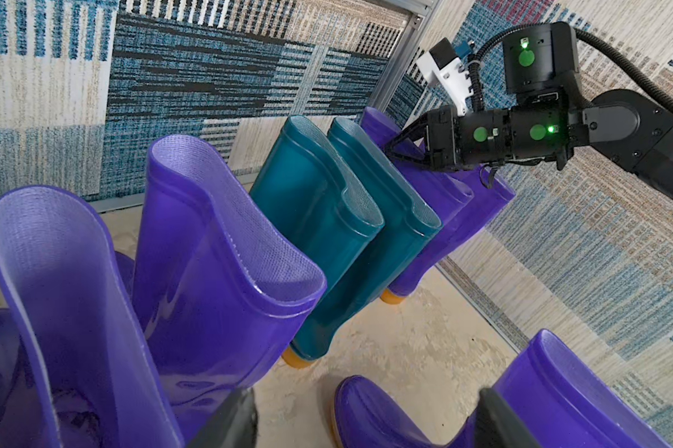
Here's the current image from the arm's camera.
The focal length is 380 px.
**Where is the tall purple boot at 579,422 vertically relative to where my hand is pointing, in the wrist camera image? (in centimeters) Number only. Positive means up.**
-20

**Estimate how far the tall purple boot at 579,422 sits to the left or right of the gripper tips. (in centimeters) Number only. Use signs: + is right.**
17

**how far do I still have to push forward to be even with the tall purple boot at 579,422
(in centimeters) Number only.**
13

